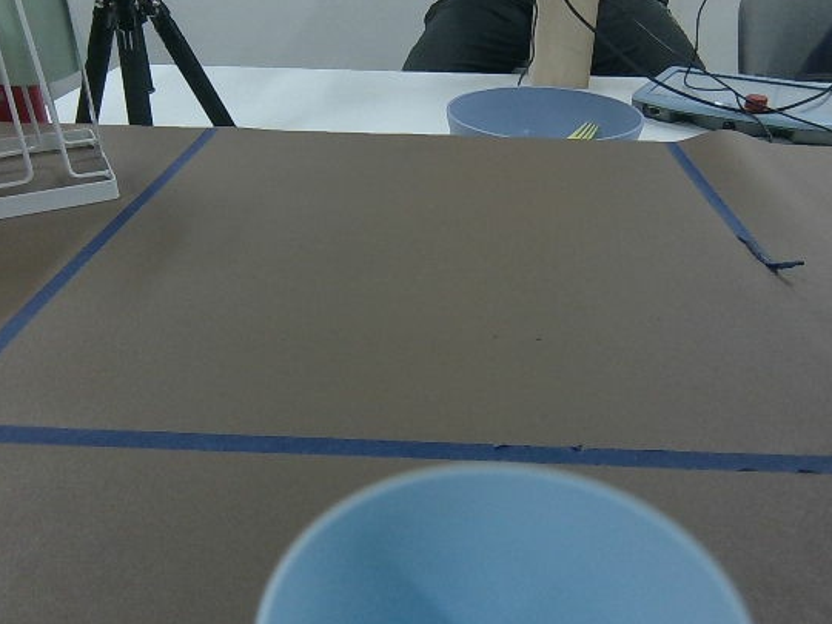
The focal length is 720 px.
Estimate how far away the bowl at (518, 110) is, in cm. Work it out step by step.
Actual span ≈ 19.7 cm
Opposite edges: (447, 109), (641, 115)
Span in the image = √((641 − 447)² + (115 − 109)²) = 194 px
Distance from the camera = focal length × actual span ÷ span in the image = 720 × 19.7 ÷ 194 = 73.1 cm
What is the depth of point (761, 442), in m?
0.294
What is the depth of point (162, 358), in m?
0.335
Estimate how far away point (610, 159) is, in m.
0.583
